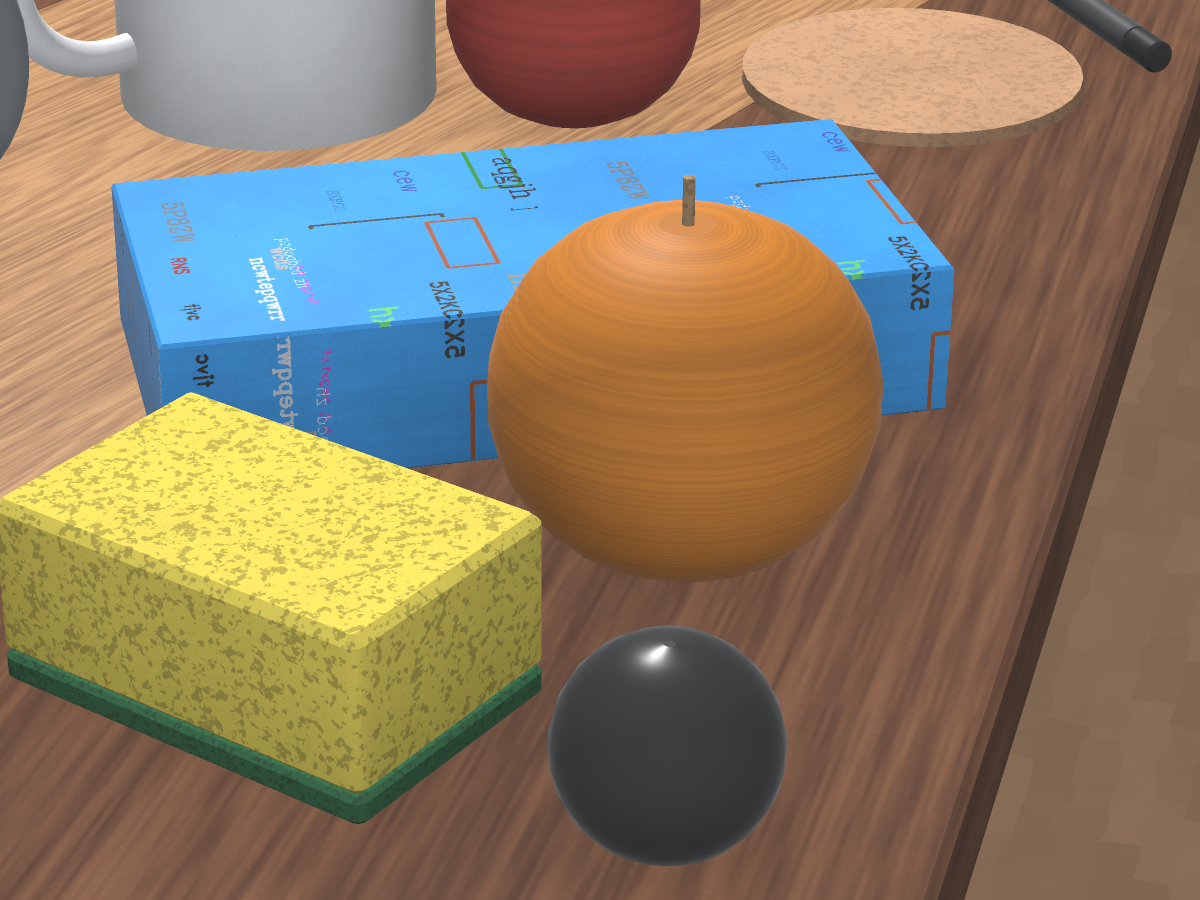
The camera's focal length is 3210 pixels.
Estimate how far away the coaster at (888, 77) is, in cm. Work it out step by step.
True size ≈ 9.6 cm
Opposite edges: (742, 77), (1082, 77)
Apparent size = 1082 − 742 = 340 px
Depth = focal length × true size / apparent size = 3210 × 9.6 / 340 = 90.6 cm
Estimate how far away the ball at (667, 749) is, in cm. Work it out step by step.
True size ≈ 4.2 cm
Opposite edges: (667, 626), (667, 865)
Apparent size = 865 − 626 = 239 px
Depth = focal length × true size / apparent size = 3210 × 4.2 / 239 = 56.4 cm
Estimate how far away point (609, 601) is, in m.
0.659
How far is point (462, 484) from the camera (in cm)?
70.3
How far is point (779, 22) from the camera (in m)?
0.954
